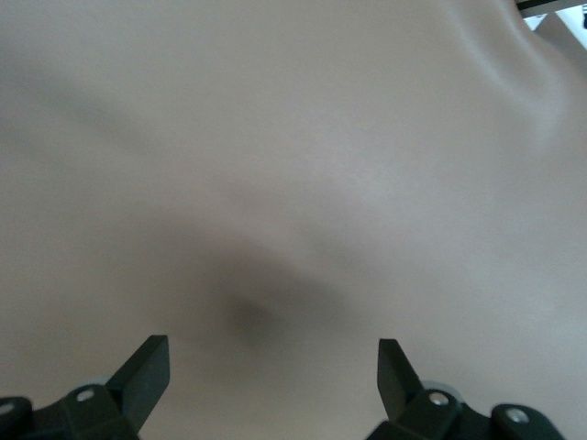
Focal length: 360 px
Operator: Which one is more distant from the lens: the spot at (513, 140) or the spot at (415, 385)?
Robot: The spot at (513, 140)
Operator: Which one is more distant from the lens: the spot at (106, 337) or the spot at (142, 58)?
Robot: The spot at (106, 337)
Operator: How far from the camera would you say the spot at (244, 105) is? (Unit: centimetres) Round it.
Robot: About 39 cm
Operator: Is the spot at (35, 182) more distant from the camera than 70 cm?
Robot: No
